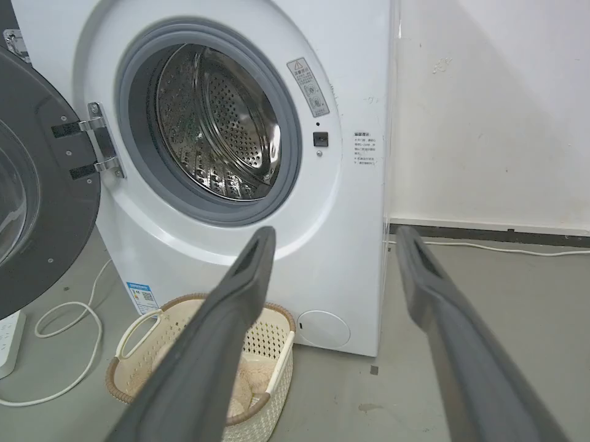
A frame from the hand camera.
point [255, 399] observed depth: 58 cm.
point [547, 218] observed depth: 86 cm.
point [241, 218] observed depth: 58 cm.
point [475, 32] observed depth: 71 cm.
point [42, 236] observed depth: 55 cm.
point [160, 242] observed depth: 65 cm.
